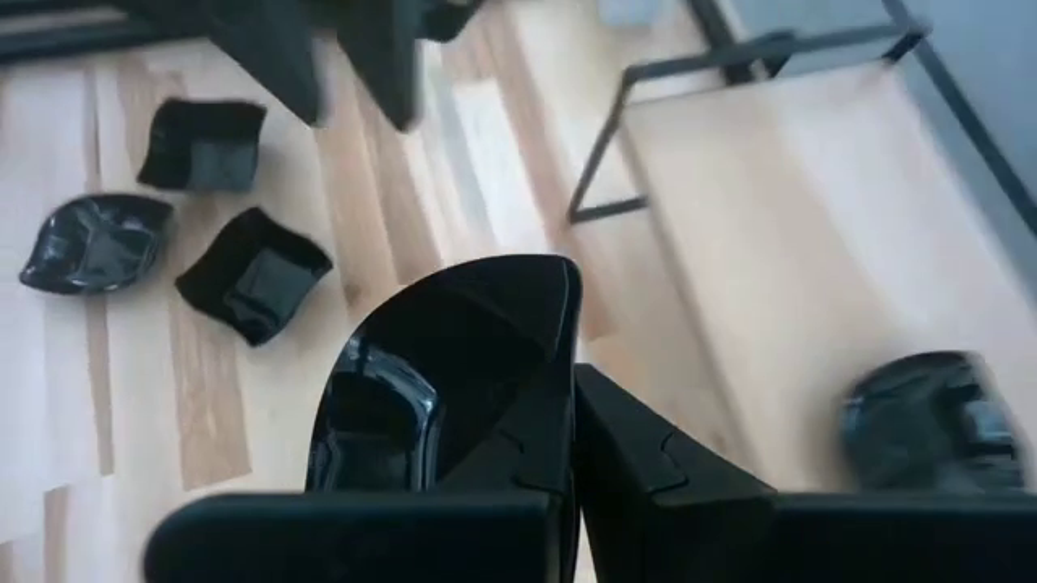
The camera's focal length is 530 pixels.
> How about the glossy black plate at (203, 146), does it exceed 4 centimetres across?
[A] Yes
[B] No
[A]
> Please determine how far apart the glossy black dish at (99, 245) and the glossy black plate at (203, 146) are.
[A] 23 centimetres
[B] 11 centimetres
[B]
